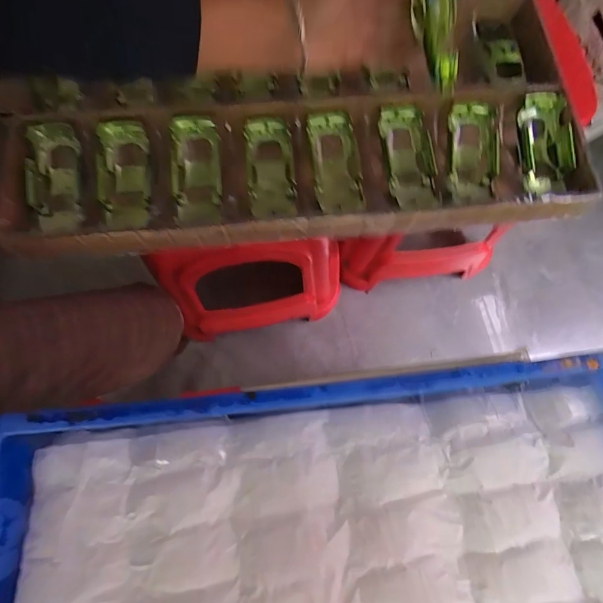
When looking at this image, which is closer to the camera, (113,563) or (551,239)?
(113,563)

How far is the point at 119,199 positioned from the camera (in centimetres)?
44.2

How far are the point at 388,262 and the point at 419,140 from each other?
0.352 meters

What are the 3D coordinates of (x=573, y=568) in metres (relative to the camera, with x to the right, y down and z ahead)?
(0.213, 0.209, 0.324)

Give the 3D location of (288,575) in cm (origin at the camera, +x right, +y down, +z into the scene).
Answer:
(-1.0, 20.3, 30.5)

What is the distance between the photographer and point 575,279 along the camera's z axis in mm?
942

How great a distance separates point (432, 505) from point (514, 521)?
0.065 metres

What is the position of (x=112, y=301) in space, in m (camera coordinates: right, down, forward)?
(-0.235, -0.002, 0.486)

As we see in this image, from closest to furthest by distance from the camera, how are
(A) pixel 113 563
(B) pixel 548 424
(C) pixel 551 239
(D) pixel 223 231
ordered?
(A) pixel 113 563 < (B) pixel 548 424 < (D) pixel 223 231 < (C) pixel 551 239

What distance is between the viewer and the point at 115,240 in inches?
16.20

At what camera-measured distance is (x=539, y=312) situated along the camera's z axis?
0.950 m

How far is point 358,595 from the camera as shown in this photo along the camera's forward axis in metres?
0.309

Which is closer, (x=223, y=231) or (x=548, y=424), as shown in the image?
(x=548, y=424)

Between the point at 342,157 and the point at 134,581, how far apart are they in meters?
0.447

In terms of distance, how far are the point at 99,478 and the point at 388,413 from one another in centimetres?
24.2

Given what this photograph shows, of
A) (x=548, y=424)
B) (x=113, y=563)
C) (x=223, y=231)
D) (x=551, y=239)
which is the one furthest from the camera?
(x=551, y=239)

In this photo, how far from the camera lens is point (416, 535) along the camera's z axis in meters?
0.318

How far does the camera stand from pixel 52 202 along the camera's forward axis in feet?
1.465

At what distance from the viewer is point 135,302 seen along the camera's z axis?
1.628 feet

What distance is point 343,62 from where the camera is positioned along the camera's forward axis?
0.385 m

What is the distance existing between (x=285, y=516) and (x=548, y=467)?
222mm

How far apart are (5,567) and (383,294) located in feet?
2.591

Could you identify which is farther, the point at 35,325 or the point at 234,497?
the point at 35,325
